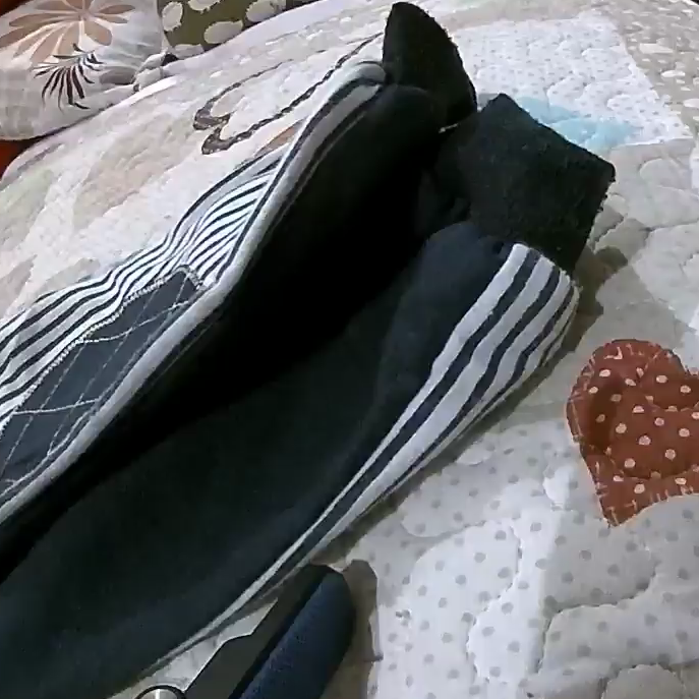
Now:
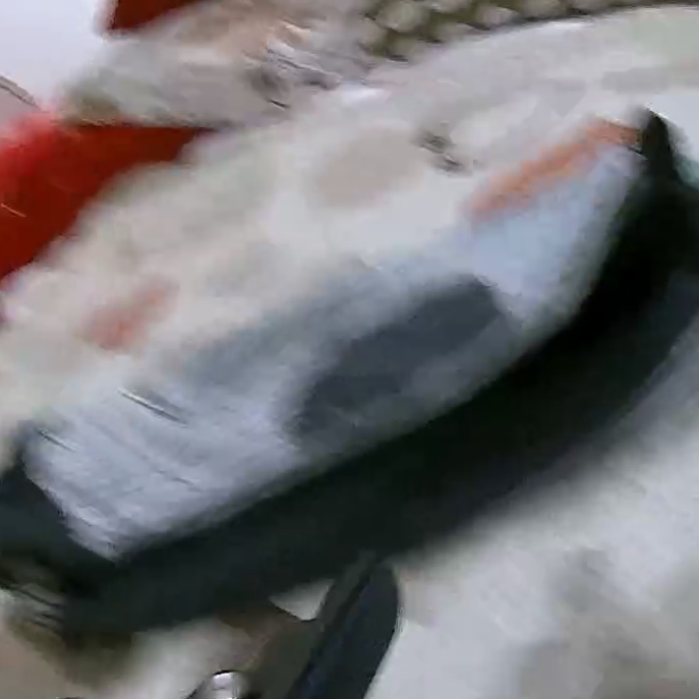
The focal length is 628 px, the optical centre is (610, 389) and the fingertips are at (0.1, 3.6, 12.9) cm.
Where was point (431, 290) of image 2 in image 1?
[141, 287]
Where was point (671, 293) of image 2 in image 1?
[434, 256]
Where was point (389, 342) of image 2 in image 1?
[88, 358]
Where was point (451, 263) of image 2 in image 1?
[161, 256]
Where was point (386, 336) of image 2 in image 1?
[85, 351]
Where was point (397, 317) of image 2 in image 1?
[100, 327]
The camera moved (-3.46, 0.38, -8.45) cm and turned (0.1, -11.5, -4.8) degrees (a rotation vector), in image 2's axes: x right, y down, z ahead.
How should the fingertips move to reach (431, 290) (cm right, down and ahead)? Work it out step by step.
Match in image 1: (141, 287)
Lens distortion: too large to triangulate
Depth by eye ≈ 25.6 cm
Right of the camera ≈ -7.6 cm
Down from the camera ≈ -4.2 cm
Offset = (right, down, depth) − fingertips = (-7.6, -4.2, 25.6) − (0.1, 3.6, 12.9) = (-7.7, -7.8, 12.7) cm
Is that point where the fingertips would close? no
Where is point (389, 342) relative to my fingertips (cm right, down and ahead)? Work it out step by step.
Match in image 1: (88, 358)
Lens distortion: too large to triangulate
Depth by eye ≈ 24.2 cm
Right of the camera ≈ -8.9 cm
Down from the camera ≈ -1.9 cm
Offset = (right, down, depth) − fingertips = (-8.9, -1.9, 24.2) − (0.1, 3.6, 12.9) = (-9.0, -5.5, 11.3) cm
Is that point where the fingertips would close? no
